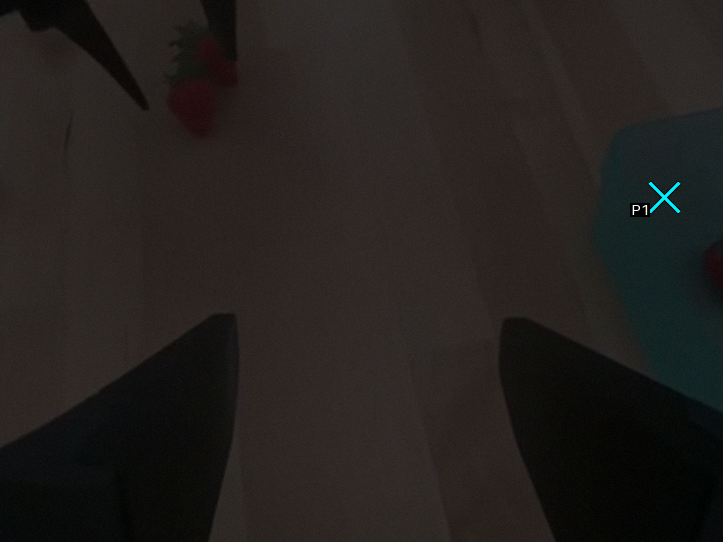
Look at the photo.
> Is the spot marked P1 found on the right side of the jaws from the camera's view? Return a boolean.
true
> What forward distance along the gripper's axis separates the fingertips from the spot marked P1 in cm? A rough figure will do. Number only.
24
